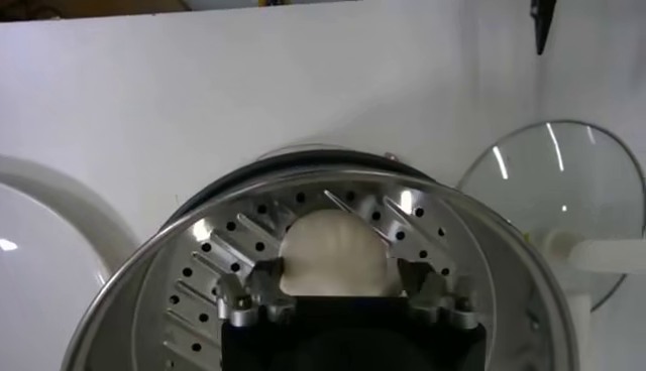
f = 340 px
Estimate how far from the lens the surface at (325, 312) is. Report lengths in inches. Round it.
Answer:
6 in
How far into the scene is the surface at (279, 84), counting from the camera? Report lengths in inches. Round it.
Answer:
14 in
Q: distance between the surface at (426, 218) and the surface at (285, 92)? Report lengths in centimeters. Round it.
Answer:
21 cm
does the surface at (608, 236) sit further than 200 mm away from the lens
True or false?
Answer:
true
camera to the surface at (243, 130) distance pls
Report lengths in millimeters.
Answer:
362 mm
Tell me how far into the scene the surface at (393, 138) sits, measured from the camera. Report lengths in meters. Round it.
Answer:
0.39 m
